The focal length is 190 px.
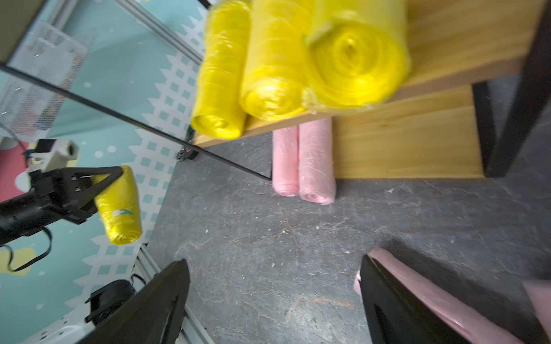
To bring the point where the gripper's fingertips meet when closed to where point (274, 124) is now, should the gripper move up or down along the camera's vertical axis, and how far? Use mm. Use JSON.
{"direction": "up", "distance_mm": 85}

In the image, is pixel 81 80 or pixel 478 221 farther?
pixel 81 80

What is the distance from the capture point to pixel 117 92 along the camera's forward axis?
2.132 ft

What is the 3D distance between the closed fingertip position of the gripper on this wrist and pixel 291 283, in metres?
0.241

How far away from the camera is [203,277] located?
1.449 ft

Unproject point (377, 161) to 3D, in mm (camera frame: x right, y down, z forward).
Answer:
(146, -7, 266)

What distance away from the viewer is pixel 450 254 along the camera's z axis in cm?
20.0

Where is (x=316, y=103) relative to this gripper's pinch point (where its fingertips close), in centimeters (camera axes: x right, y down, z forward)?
(2.9, -9.0, 3.2)

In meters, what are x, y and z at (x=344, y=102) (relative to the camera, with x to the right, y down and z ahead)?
(0.046, -0.037, 0.120)

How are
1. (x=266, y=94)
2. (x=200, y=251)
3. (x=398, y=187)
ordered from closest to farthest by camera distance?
(x=266, y=94), (x=398, y=187), (x=200, y=251)

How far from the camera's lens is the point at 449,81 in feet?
0.321

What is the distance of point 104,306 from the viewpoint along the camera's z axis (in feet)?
1.309

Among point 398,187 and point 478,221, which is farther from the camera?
point 398,187

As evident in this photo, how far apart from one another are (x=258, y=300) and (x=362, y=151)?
286 mm

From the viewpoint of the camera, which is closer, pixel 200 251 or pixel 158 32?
pixel 200 251

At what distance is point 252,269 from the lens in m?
0.358

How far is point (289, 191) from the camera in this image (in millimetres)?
303

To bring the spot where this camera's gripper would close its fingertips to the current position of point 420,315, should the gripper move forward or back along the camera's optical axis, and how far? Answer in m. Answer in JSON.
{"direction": "back", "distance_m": 0.036}

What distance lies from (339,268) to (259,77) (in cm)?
25.0

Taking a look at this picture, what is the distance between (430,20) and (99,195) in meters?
0.469

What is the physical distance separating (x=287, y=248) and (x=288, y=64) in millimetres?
276

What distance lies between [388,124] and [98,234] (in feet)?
2.802

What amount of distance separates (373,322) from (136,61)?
0.896 m

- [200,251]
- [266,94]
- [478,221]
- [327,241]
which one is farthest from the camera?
[200,251]

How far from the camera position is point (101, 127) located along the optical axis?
62.4cm

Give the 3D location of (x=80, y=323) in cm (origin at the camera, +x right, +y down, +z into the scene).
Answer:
(-37.6, 29.0, 37.9)

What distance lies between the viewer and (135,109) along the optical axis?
687 mm
